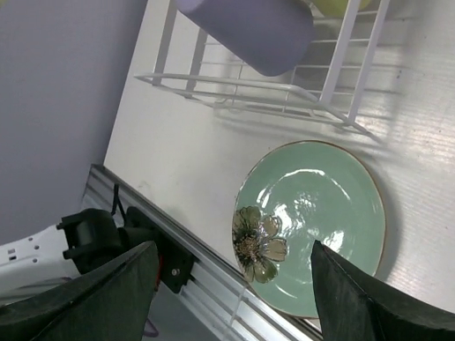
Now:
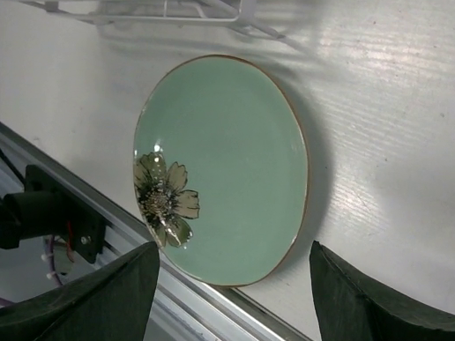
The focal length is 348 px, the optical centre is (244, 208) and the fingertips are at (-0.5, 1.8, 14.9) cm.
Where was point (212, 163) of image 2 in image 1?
[302, 219]
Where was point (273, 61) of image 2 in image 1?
[359, 149]
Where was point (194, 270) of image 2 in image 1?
[276, 303]
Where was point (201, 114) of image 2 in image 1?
[298, 181]
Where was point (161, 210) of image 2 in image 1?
[253, 252]
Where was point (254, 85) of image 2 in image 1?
[345, 165]
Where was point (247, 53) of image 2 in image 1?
[339, 141]
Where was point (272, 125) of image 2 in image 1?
[356, 194]
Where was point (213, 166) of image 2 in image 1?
[303, 221]
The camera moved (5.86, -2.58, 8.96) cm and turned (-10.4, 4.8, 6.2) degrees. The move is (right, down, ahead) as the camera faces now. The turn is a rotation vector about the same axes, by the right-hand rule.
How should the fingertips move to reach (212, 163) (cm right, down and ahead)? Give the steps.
Match in image 1: (302, 219)
Lens distortion: small
Corrected for the turn = (302, 219) rotated by (10.4, -4.8, -6.2) degrees = (270, 151)
Disparity in x = 270 − 212 = 58 px
Pixels from centre = 270 − 244 = 26 px
Depth = (focal length × move right − pixels from centre × move ahead) ÷ disparity = (348 × 5.86 − 26 × 8.96) ÷ 58 = (2039.28 − 232.96) ÷ 58 = 1806.32 ÷ 58 = 31.1 cm
Right of the camera = (x − centre x) × depth ÷ focal length = (212 − 244) × 31.1 ÷ 348 = -2.9 cm
Down from the camera = (y − centre y) × depth ÷ focal length = (163 − 208) × 31.1 ÷ 348 = -4.0 cm
Offset = (right, down, depth) − fingertips = (-2.9, -4.0, 31.1) − (-0.5, 1.8, 14.9) = (-2.4, -5.8, 16.2) cm
Between the fingers? no
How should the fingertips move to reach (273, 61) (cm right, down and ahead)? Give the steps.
Match in image 1: (359, 149)
Lens distortion: small
Corrected for the turn = (359, 149) rotated by (10.4, -4.8, -6.2) degrees = (322, 72)
Disparity in x = 322 − 273 = 49 px
Pixels from centre = 322 − 244 = 78 px
Depth = (focal length × move right − pixels from centre × move ahead) ÷ disparity = (348 × 5.86 − 78 × 8.96) ÷ 49 = (2039.28 − 698.88) ÷ 49 = 1340.4 ÷ 49 = 27.4 cm
Right of the camera ≈ 2.3 cm
Down from the camera ≈ -11.7 cm
Offset = (right, down, depth) − fingertips = (2.3, -11.7, 27.4) − (-0.5, 1.8, 14.9) = (2.8, -13.5, 12.5) cm
Between the fingers? no
